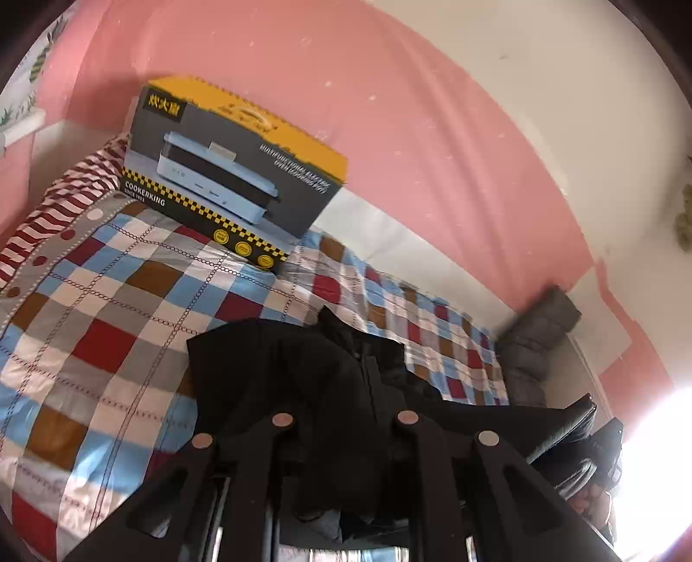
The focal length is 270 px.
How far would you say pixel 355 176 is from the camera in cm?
62.3

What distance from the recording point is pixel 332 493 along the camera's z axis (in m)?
0.06

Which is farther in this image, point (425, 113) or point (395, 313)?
point (395, 313)

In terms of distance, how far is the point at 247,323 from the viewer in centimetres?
37.7

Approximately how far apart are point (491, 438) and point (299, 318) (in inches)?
18.38

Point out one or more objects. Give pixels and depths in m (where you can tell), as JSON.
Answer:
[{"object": "cardboard box", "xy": [234, 173], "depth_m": 0.393}, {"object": "black jacket", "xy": [303, 381]}]

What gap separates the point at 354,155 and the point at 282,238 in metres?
0.29

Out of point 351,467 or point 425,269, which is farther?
point 425,269

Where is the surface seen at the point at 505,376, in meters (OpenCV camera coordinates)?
(0.694, 0.336, 0.940)

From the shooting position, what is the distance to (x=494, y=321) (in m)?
1.01

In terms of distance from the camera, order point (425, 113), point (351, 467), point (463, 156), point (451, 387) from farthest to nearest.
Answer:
point (451, 387)
point (463, 156)
point (425, 113)
point (351, 467)

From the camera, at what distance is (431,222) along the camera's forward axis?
712mm

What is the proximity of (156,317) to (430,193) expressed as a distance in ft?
2.24

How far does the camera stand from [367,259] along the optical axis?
0.79 metres

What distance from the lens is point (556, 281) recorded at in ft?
2.82

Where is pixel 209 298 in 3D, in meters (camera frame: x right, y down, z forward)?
(-0.223, 0.002, 0.411)

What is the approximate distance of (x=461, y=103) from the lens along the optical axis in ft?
1.57

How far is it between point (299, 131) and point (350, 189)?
8.63 inches
